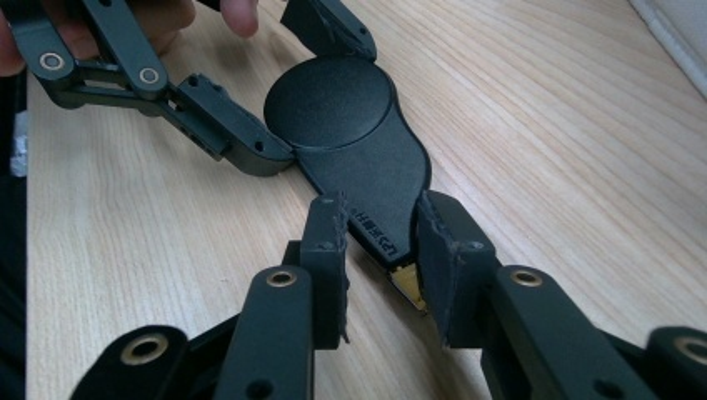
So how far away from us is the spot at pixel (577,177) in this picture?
The depth is 11.9 centimeters.

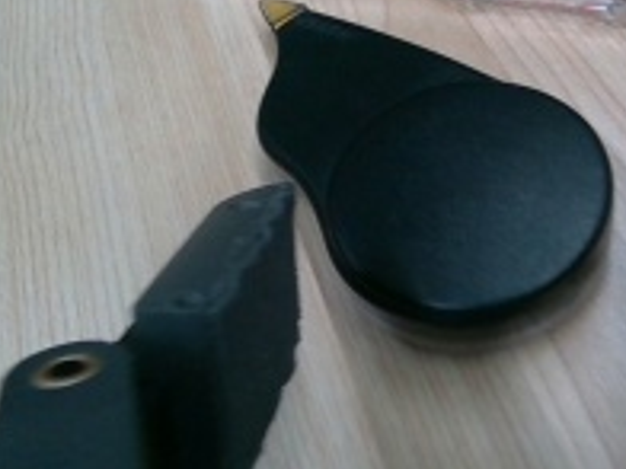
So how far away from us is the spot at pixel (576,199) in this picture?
The depth is 11.1 centimeters.

